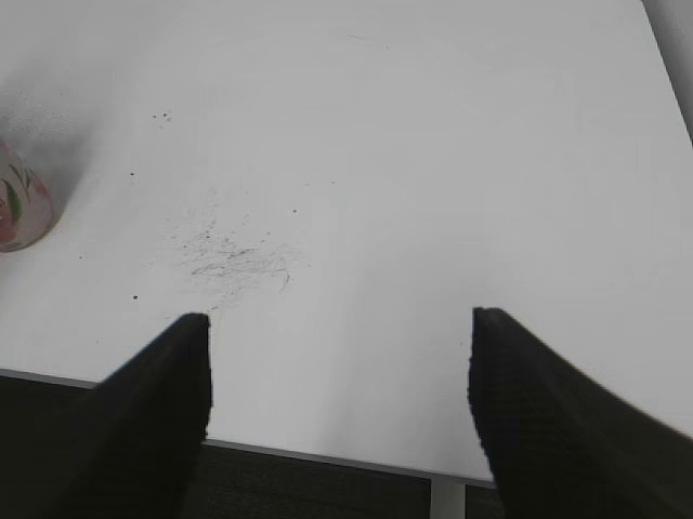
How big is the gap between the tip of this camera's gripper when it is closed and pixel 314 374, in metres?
0.249

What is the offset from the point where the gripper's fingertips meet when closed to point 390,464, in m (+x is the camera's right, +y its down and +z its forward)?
(0.027, 0.113, 0.207)

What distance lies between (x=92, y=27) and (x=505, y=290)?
0.513 metres

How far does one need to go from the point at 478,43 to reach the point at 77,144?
41.2 centimetres

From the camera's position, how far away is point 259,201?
44.7 cm

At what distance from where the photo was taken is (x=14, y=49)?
560 mm

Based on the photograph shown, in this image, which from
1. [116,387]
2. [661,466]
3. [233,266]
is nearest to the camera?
[661,466]

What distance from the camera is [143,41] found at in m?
0.571

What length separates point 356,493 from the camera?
1.084 metres

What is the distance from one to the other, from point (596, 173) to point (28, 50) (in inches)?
22.65

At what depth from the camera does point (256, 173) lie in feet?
1.525

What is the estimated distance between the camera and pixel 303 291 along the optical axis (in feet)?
1.301

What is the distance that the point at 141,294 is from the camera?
393 mm

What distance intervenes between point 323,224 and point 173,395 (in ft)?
1.119

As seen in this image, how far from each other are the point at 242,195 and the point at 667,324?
1.116 ft

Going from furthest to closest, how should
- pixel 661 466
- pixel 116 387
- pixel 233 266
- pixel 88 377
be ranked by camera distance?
pixel 233 266, pixel 88 377, pixel 116 387, pixel 661 466

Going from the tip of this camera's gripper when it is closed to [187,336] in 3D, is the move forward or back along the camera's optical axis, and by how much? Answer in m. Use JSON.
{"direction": "back", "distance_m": 0.019}

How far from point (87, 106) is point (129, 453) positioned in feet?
1.679

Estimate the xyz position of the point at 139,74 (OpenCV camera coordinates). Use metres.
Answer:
(-0.212, -0.167, 0.540)

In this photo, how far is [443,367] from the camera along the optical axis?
36.3 cm

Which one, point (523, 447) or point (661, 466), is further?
point (523, 447)

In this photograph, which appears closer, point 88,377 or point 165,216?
point 88,377

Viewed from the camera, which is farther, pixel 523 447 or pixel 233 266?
pixel 233 266

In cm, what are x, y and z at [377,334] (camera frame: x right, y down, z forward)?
(2.0, 6.8, 37.7)

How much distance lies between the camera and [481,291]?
397 mm

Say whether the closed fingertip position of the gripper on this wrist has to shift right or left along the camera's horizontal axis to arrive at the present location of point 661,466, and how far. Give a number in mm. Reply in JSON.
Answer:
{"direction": "right", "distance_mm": 39}

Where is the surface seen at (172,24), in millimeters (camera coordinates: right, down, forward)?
(-194, -237, 589)
